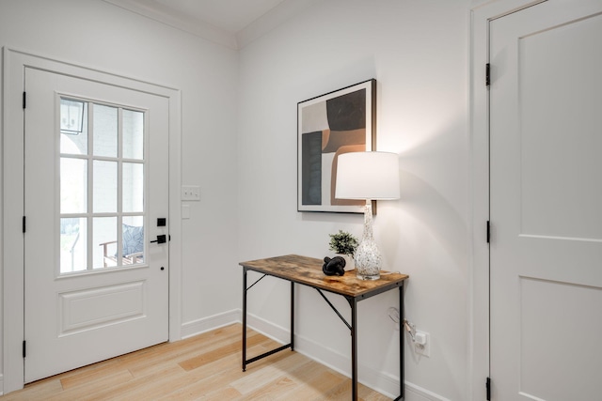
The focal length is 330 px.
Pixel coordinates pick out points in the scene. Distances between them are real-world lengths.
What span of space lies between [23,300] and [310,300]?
6.13 feet

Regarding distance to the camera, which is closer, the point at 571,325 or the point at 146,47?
the point at 571,325

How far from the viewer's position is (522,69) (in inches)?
58.4

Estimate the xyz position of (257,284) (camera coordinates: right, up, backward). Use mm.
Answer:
(-388, -743, -2943)

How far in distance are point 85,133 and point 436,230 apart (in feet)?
7.83

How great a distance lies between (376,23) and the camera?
2.04 metres

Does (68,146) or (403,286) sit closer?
(403,286)

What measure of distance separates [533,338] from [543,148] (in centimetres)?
84

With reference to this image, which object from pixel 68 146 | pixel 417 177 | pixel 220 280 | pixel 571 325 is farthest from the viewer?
pixel 220 280

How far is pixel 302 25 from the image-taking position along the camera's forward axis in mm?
2541

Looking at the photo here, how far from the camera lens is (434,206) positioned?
5.80ft

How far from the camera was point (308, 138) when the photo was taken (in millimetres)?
2445

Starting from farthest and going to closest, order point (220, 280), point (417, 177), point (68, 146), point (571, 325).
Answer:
1. point (220, 280)
2. point (68, 146)
3. point (417, 177)
4. point (571, 325)

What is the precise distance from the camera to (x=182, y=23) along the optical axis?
9.05ft

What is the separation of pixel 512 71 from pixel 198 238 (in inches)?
98.2

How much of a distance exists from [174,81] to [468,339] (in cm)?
276

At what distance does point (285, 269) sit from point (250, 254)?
101 cm

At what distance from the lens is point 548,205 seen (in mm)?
1426

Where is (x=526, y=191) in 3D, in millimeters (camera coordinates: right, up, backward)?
(1005, 42, -1479)

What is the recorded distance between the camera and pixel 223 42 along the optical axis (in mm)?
3043

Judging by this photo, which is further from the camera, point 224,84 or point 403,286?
point 224,84

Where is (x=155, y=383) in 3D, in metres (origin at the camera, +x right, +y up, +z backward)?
(-0.93, -1.17, -2.12)

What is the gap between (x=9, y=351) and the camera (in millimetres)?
2043
